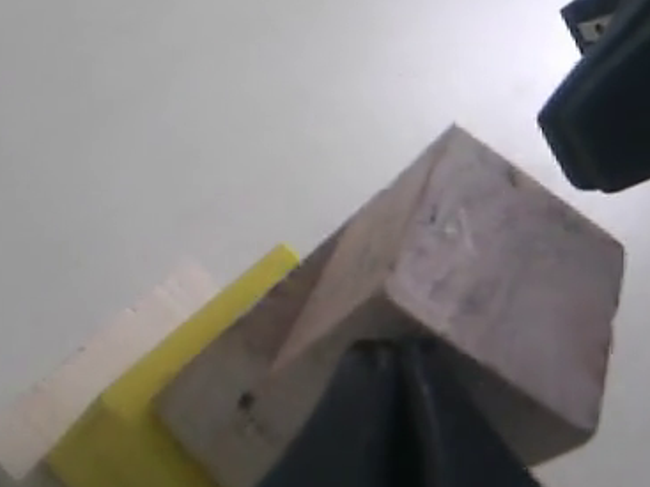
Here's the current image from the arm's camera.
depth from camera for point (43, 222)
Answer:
14 in.
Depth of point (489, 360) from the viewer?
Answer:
5 in.
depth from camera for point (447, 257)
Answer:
5 in.
